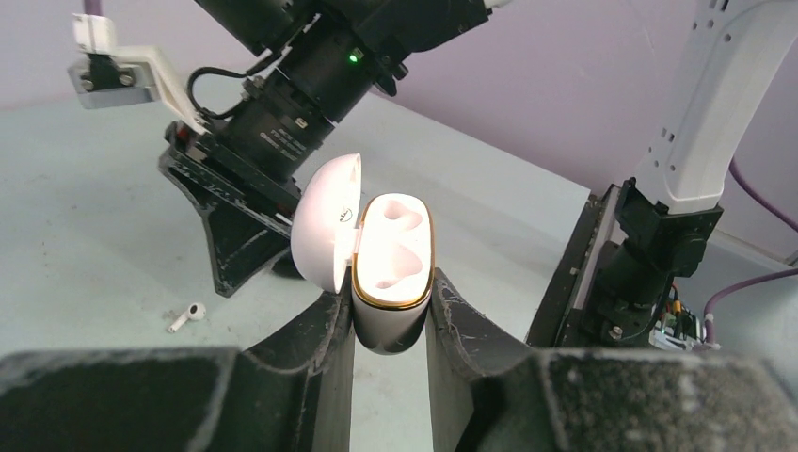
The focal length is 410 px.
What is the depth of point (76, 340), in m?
0.310
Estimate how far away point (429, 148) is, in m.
0.705
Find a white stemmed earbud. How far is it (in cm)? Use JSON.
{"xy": [195, 313], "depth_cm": 35.0}
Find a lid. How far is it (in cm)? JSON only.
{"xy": [325, 216], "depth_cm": 10.2}
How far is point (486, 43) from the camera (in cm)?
73.1
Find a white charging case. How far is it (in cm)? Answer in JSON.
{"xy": [383, 244], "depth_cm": 11.9}
